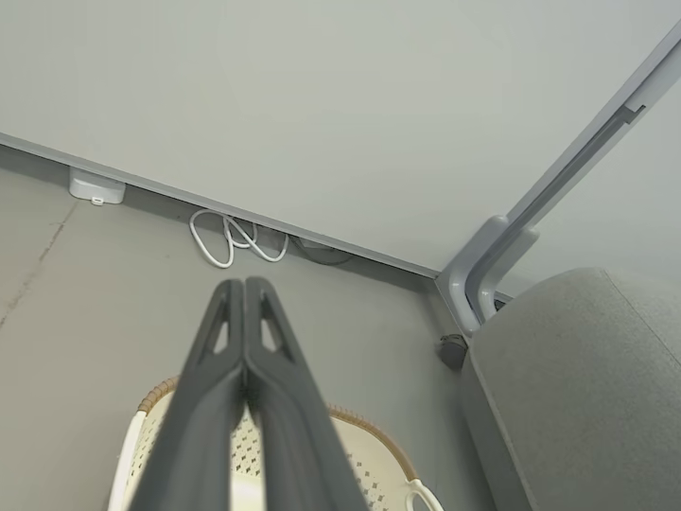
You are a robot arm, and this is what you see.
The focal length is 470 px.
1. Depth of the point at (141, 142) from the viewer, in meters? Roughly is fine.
0.70
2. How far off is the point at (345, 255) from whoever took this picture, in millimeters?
1003
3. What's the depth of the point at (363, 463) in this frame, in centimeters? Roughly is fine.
50
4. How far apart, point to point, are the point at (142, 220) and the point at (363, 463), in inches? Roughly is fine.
21
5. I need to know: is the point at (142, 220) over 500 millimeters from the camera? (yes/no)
yes
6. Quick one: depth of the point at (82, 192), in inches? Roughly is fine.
29
